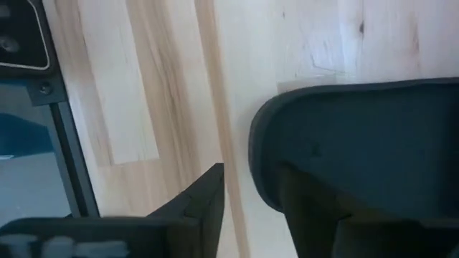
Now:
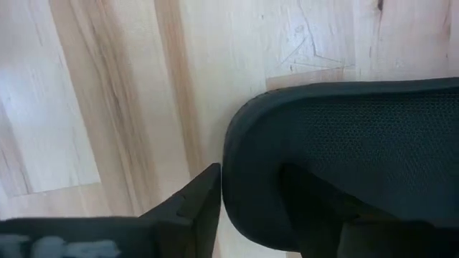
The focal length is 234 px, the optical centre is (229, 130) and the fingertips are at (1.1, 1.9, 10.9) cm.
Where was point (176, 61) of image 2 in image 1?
[214, 73]
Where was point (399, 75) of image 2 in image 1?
[379, 79]
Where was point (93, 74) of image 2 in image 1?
[158, 82]
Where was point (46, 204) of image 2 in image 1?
[121, 173]
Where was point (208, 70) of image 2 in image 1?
[238, 78]
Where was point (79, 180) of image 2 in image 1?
[145, 156]
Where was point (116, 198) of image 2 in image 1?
[169, 169]
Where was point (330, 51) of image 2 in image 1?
[325, 63]
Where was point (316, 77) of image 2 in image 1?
[315, 82]
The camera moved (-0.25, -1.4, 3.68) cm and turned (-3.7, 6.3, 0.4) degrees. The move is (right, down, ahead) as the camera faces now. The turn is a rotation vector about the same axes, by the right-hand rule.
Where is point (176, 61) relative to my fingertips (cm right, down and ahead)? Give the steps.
Match in image 1: (214, 73)
Lens distortion: small, but the point shifts too little to triangulate reliably
Estimated depth: about 9.0 cm
Right of the camera = (x - centre x) * depth / focal length = (176 - 229) * 9.0 / 234 = -2.0 cm
Down from the camera = (y - centre y) * depth / focal length = (61 - 130) * 9.0 / 234 = -2.7 cm
Offset = (right, down, depth) - fingertips = (-2.0, -2.7, 9.0) - (1.1, 1.9, 10.9) = (-3.1, -4.6, -1.9) cm
Between the fingers? no
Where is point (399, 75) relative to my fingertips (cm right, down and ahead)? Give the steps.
Match in image 1: (379, 79)
Lens distortion: small
With the camera's turn undone = (379, 79) rotated by (3.7, -6.3, -0.4) degrees = (347, 66)
Shift in x = 347 - 399 = -52 px
Pixels from centre = 347 - 229 = 118 px
Depth = (focal length * move right - pixels from centre * move ahead) / shift = (234 * (-0.25) - 118 * 3.68) / (-52) = (-58.5 - 434.24) / (-52) = -492.74 / (-52) = 9.5 cm
Right of the camera = (x - centre x) * depth / focal length = (399 - 229) * 9.5 / 234 = 6.9 cm
Down from the camera = (y - centre y) * depth / focal length = (75 - 130) * 9.5 / 234 = -2.2 cm
Offset = (right, down, depth) - fingertips = (6.9, -2.2, 9.5) - (1.1, 1.9, 10.9) = (5.8, -4.1, -1.4) cm
Between the fingers? no
